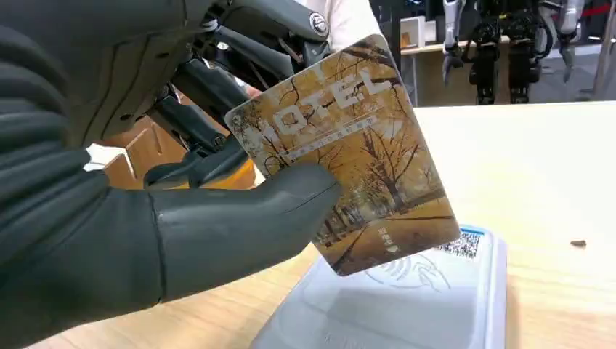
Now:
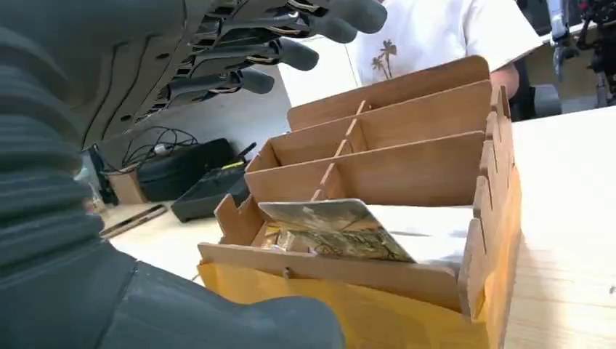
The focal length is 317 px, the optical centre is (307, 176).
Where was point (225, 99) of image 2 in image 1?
hidden
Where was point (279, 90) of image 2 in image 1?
hidden
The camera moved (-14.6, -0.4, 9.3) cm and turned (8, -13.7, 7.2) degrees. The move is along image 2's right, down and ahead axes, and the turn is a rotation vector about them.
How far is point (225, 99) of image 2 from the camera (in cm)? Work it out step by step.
Same point in image 1: hidden, so can't triangulate
Estimated depth ≈ 78.9 cm
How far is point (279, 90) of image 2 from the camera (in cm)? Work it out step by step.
Same point in image 1: hidden, so can't triangulate
Estimated depth ≈ 68.7 cm
